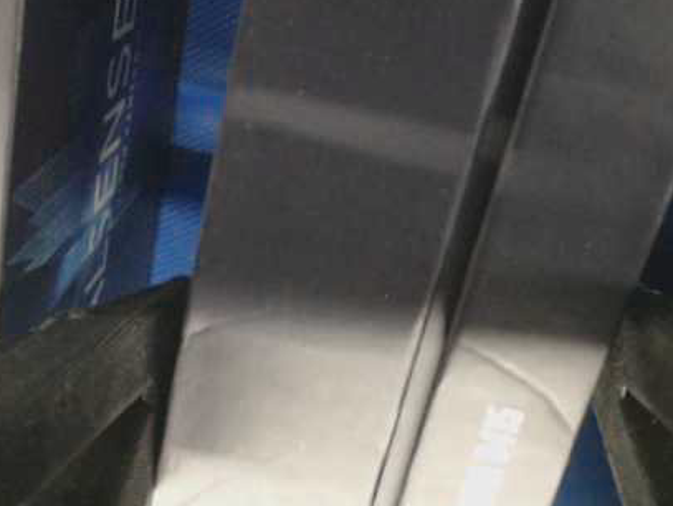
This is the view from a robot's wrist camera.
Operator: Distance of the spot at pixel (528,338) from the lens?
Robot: 5.2 in
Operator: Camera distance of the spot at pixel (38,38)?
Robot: 5.3 in
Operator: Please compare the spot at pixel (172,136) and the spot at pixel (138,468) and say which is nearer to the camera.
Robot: the spot at pixel (138,468)
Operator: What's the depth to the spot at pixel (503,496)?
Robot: 5.7 in
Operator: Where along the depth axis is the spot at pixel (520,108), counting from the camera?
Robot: 4.7 in
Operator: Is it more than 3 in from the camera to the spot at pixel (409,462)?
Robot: yes
